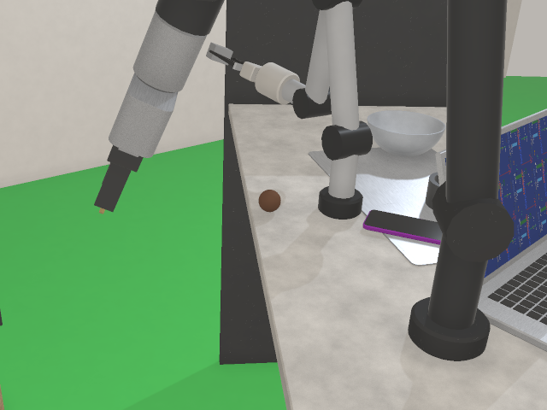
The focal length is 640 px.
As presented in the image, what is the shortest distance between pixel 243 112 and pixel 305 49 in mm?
236

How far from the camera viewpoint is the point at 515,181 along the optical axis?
0.992 m

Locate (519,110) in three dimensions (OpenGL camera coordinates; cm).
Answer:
(191.6, 73.6, -500.4)

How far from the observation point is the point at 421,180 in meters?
1.302

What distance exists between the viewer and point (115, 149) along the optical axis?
2.222 ft

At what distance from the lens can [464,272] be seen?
2.478 ft

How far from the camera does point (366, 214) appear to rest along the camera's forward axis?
1145mm

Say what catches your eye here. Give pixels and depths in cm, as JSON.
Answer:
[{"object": "phone", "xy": [403, 226], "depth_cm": 109.1}, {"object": "ball", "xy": [269, 201], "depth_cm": 111.6}]

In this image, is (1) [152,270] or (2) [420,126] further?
(1) [152,270]

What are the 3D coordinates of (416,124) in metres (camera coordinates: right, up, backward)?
(0.334, 0.188, -1.497)

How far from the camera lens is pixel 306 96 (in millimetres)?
1247

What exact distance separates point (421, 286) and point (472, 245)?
22.9cm

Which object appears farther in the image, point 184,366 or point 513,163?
point 184,366

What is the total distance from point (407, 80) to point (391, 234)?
2.635 feet

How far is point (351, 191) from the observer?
1.127m

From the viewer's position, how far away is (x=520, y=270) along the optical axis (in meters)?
0.976

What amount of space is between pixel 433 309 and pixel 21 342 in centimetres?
173.7
